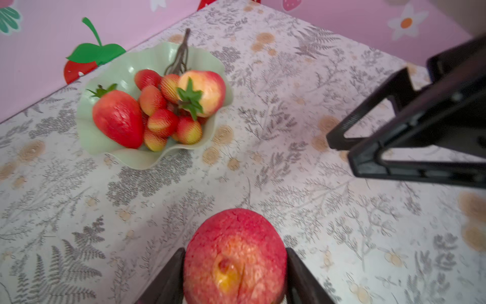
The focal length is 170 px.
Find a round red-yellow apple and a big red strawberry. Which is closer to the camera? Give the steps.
Round red-yellow apple: pixel (235, 258), depth ≈ 7.2 cm
Big red strawberry: pixel (118, 118), depth ≈ 22.3 cm
Depths: 7.2 < 22.3
Closer: round red-yellow apple
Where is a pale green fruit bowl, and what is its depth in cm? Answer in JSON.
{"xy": [90, 137], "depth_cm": 24.2}
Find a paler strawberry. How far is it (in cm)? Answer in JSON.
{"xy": [207, 87], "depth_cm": 20.3}
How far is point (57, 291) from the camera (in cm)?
20.0
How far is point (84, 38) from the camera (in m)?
0.36
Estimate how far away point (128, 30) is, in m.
0.42
